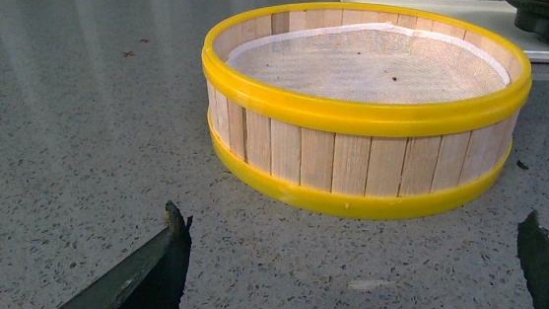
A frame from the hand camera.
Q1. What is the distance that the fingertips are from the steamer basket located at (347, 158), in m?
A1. About 0.094 m.

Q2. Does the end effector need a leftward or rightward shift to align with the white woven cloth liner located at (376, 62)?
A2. Right.

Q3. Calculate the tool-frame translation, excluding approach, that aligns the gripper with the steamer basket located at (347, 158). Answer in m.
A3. 0.007 m to the right / 0.030 m down.

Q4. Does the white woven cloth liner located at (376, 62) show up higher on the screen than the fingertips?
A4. Yes.

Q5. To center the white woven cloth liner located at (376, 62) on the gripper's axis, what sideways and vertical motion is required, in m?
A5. 0.045 m to the right / 0.034 m down.

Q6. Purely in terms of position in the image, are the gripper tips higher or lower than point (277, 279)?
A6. Higher.

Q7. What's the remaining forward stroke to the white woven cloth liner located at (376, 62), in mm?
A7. About 257 mm.

